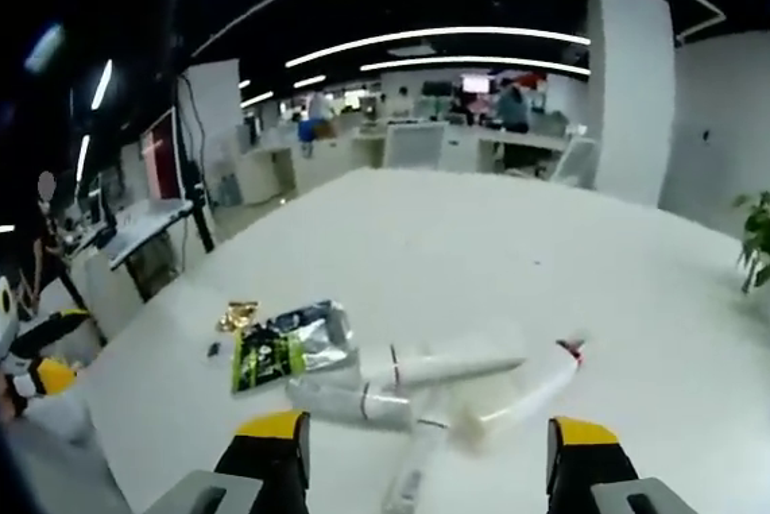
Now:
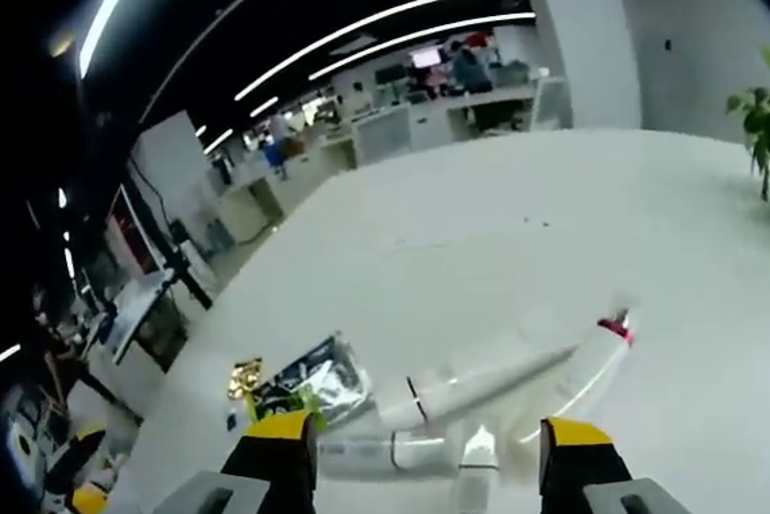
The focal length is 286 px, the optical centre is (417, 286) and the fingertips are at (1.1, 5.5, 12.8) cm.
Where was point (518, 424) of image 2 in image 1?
[471, 405]
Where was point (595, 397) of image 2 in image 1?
[543, 400]
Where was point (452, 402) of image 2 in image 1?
[423, 374]
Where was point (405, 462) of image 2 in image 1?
[371, 412]
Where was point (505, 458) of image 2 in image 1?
[454, 430]
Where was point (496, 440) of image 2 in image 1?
[450, 414]
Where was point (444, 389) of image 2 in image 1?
[419, 362]
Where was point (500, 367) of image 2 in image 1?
[466, 358]
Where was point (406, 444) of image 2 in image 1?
[376, 398]
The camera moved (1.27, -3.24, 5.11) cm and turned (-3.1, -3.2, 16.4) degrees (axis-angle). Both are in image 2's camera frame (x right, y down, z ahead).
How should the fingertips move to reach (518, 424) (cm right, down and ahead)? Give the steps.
Match in image 1: (471, 405)
Lens distortion: too large to triangulate
Estimated depth ≈ 17.2 cm
Right of the camera ≈ 6.9 cm
Down from the camera ≈ 9.5 cm
From the fingertips = (right, down, depth) − fingertips = (6.9, 9.5, 17.2) − (1.1, 5.5, 12.8) = (5.8, 4.0, 4.4) cm
Between the fingers? no
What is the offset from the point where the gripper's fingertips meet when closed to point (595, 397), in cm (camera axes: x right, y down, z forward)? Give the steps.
Match in image 1: (543, 400)
Lens distortion: too large to triangulate
Estimated depth ≈ 16.8 cm
Right of the camera ≈ 12.9 cm
Down from the camera ≈ 8.1 cm
From the fingertips = (right, down, depth) − fingertips = (12.9, 8.1, 16.8) − (1.1, 5.5, 12.8) = (11.8, 2.6, 4.0) cm
Between the fingers? no
